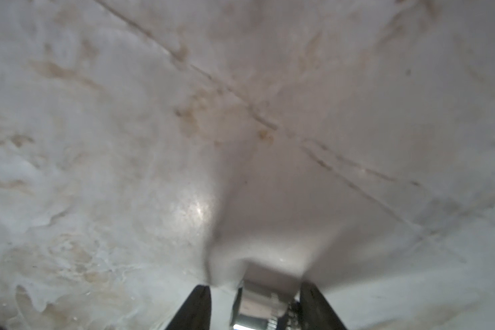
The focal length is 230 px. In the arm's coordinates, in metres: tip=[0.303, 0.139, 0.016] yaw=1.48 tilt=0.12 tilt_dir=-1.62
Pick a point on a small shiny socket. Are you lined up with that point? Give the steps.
Small shiny socket: at (264, 320)
Going straight down, the gripper lands at: (257, 296)
Error right in the image ~ 0.005 m
Error up in the image ~ 0.003 m
Image right, in the arm's axes = (cos(yaw), sin(yaw)) = (cos(1.48), sin(1.48)) = (0.091, 0.996)
Image up, in the arm's axes = (-sin(yaw), cos(yaw)) = (-0.996, 0.091)
Move = error right * image right + error up * image up = 0.005 * (0.091, 0.996) + 0.003 * (-0.996, 0.091) = (-0.003, 0.005) m
Goal = tip + move = (0.303, 0.139) + (-0.003, 0.005) = (0.300, 0.144) m
Distance to move = sqrt((-0.003)**2 + 0.005**2) = 0.006 m
Lined up (within 0.02 m)? 0.006 < 0.02, so yes
